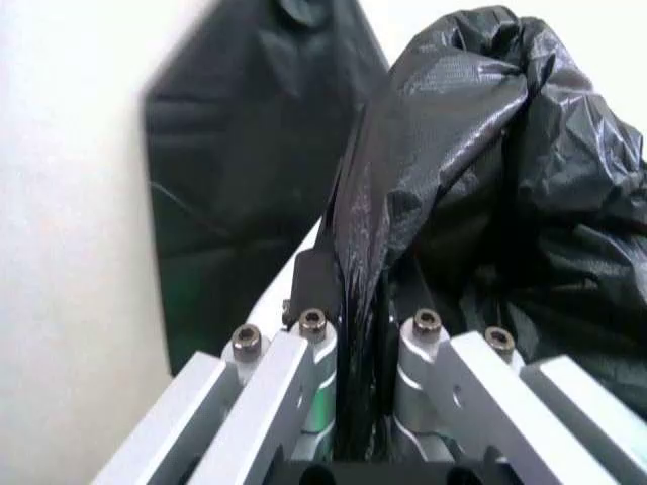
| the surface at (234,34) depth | 31.8 cm |
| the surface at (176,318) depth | 37.6 cm |
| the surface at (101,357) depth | 38.5 cm |
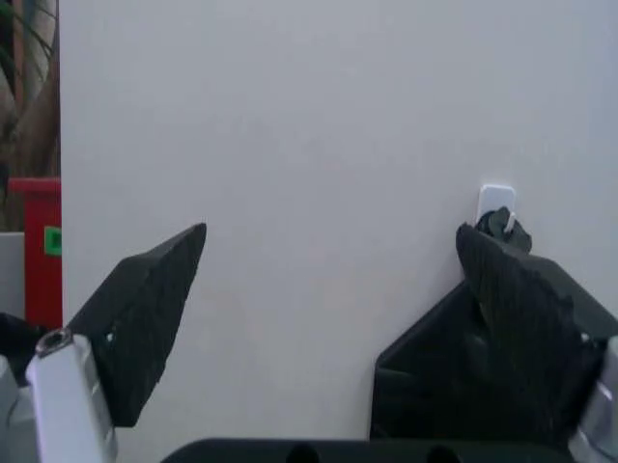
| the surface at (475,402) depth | 44.2 cm |
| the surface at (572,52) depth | 42.6 cm |
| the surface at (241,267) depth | 44.3 cm |
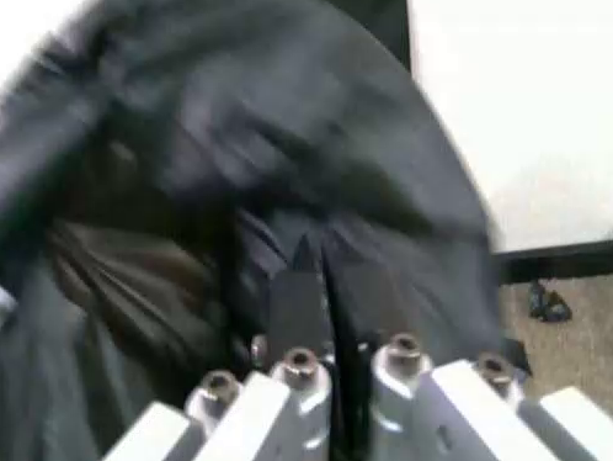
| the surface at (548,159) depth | 48.4 cm |
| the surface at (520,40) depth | 41.5 cm |
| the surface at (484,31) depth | 41.5 cm |
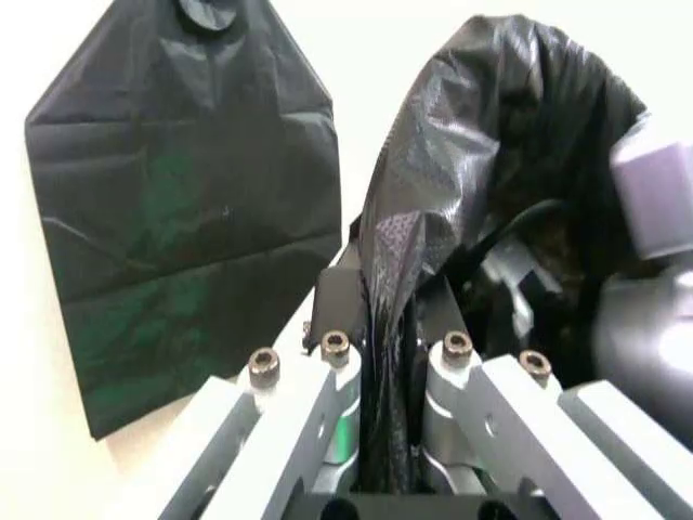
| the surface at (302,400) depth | 7.0 cm |
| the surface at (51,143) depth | 30.1 cm |
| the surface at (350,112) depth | 46.1 cm |
